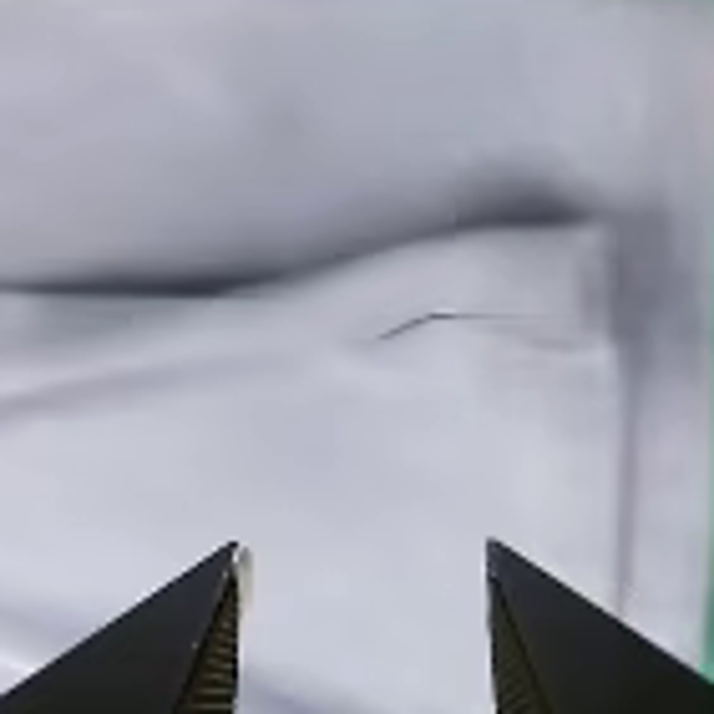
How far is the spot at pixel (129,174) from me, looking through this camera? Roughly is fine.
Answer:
About 0.23 m.
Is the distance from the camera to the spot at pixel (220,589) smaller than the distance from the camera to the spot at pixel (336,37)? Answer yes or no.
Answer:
Yes.
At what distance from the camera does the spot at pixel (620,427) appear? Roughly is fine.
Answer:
About 0.23 m.
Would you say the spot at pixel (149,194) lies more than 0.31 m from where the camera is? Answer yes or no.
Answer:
No.
